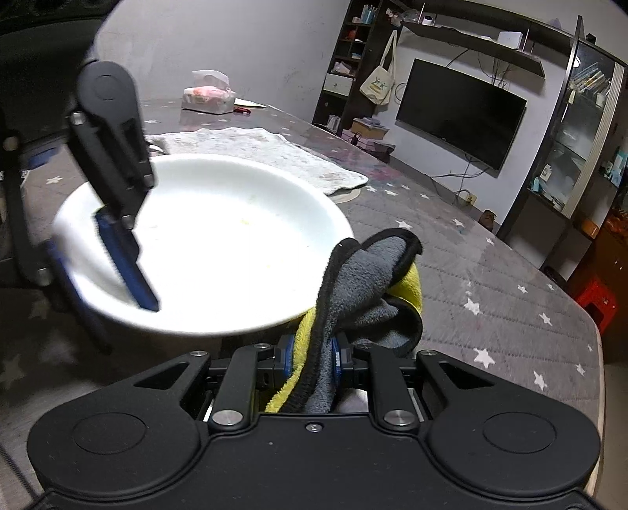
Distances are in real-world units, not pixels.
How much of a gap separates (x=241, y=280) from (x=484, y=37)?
7.628ft

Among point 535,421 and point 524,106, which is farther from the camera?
point 524,106

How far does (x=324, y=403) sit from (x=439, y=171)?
8.206ft

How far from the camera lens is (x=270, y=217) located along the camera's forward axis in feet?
0.863

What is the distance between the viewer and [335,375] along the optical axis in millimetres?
94

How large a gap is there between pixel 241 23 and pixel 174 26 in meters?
0.525

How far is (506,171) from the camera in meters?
1.780

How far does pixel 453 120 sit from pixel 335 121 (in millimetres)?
1108

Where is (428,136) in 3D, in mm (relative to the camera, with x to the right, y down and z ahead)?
(966, -1046, 2198)

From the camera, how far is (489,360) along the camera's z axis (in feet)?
0.673

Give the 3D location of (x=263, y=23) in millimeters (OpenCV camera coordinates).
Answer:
(-390, -1849, 1716)

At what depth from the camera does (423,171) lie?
2333 millimetres

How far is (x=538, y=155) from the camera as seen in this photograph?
1289mm

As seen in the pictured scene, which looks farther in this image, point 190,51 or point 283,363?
point 190,51

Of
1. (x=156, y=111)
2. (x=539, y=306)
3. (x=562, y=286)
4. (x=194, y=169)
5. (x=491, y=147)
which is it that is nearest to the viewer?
(x=194, y=169)

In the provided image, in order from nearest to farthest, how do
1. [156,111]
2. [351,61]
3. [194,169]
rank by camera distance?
[194,169], [156,111], [351,61]

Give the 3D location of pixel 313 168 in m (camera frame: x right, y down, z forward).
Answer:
(-0.001, -0.149, 0.463)

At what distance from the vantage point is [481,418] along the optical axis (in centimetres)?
4.8

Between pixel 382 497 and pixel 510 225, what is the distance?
6.707 feet

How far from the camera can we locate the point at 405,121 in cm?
228.6

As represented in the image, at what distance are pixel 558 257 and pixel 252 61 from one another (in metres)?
2.726

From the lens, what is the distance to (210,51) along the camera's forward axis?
1.652 m

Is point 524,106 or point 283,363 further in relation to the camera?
point 524,106
